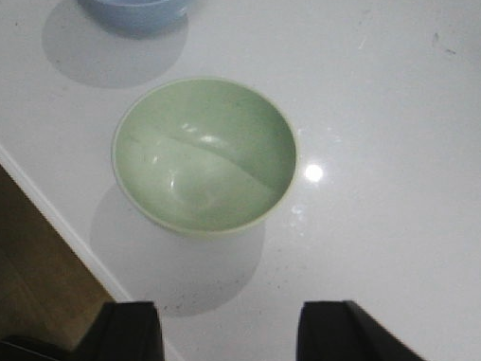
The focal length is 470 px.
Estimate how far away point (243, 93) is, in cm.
35.3
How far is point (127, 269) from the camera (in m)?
0.354
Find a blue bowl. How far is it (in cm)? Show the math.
Position in the image: (138, 14)
Edge pixels: (91, 15), (184, 15)
Size in the image = 184 - 91 = 93 px
Actual size ≈ 8.4 cm
Depth = focal length × actual size / size in the image = 470 × 8.4 / 93 = 42.5 cm
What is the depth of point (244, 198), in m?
0.366
